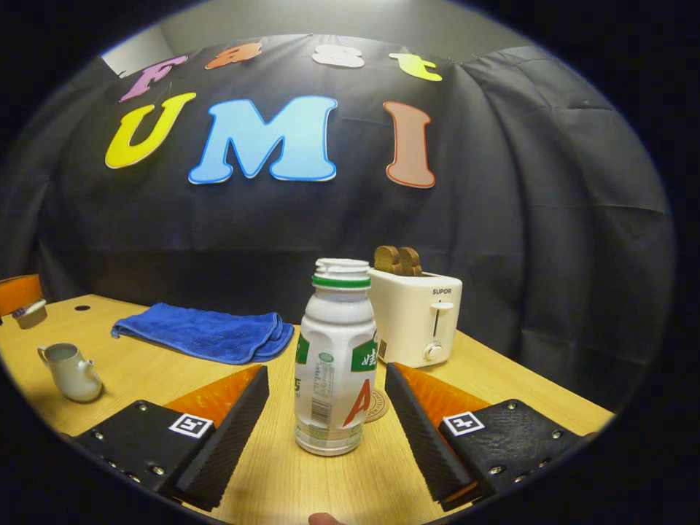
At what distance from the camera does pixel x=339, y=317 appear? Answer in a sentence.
From the lens, pixel x=339, y=317 is about 12.9 cm away.
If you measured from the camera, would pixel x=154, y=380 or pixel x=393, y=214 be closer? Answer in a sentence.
For pixel x=154, y=380 versus pixel x=393, y=214, closer to the camera is pixel x=154, y=380.
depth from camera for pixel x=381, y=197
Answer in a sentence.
From the lens, pixel x=381, y=197 is about 52.4 cm away.
